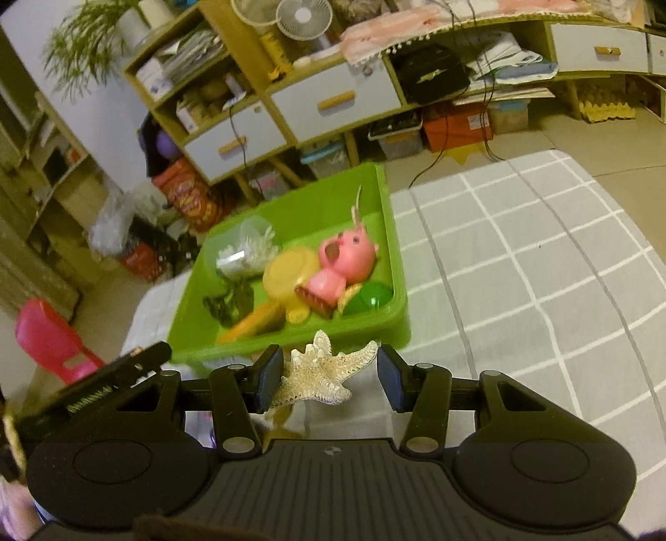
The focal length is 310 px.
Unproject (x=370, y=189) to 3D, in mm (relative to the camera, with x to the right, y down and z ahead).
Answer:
(45, -106, 348)

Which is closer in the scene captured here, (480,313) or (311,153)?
(480,313)

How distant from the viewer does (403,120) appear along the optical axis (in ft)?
2.89

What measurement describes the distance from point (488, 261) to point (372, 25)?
35.38 inches

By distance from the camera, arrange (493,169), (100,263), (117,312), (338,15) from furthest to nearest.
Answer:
(100,263) → (117,312) → (338,15) → (493,169)

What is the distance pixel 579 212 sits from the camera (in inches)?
9.50

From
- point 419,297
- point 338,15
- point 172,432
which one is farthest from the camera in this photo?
point 338,15

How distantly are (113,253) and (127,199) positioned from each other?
0.844ft

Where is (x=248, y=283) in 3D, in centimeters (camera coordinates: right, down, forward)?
(-10.4, 0.2, 37.7)

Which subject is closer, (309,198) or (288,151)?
(309,198)

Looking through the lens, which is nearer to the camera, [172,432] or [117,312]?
[172,432]

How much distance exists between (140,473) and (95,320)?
2.06 m

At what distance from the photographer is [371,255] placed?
0.29 m

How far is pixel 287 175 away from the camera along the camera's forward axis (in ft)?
3.60

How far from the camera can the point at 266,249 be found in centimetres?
36.9

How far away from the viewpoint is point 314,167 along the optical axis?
106.2 centimetres

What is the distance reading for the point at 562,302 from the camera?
0.20 meters

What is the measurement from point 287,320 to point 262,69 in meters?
0.92

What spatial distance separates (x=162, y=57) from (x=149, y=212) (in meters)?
0.89

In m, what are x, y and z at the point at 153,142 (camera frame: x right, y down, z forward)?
(-0.690, -0.537, 0.972)

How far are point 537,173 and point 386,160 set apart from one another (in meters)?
0.78

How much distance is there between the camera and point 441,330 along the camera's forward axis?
0.24 metres

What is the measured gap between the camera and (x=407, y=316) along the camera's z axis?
249 mm
